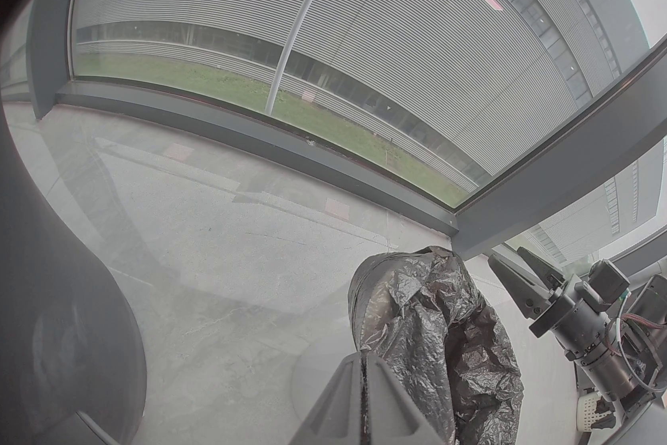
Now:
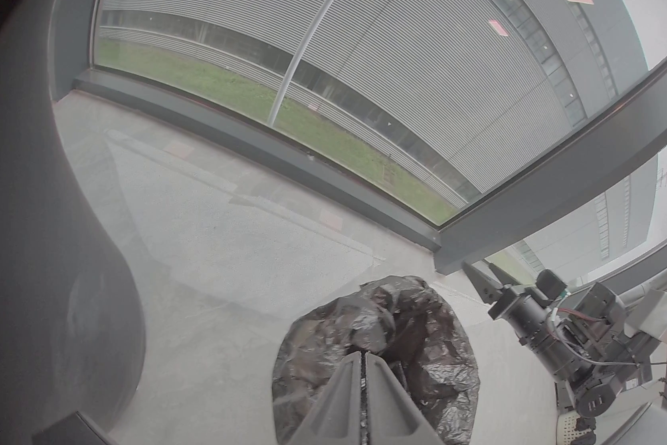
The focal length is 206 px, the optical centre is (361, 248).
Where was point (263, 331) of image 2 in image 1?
[273, 341]
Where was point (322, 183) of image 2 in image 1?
[326, 170]
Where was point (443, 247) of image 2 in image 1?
[460, 231]
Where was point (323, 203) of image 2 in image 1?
[329, 192]
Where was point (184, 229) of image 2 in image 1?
[176, 235]
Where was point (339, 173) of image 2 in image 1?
[344, 157]
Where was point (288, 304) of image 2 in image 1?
[299, 309]
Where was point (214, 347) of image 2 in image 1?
[220, 364]
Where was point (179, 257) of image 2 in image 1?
[172, 267]
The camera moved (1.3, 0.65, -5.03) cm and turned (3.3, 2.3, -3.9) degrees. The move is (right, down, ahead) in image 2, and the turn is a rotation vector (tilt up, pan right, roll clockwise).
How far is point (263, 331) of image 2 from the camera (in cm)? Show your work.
In image 1: (273, 341)
Lens distortion: too large to triangulate
Depth by eye ≈ 32.8 cm
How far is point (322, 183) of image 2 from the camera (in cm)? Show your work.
In image 1: (326, 170)
Lens distortion: small
Without the rotation = (326, 170) rotated by (-3.3, -2.3, 3.9) degrees = (323, 180)
Shift in y = 180 - 183 = -3 px, too small to triangulate
Depth by eye ≈ 51.5 cm
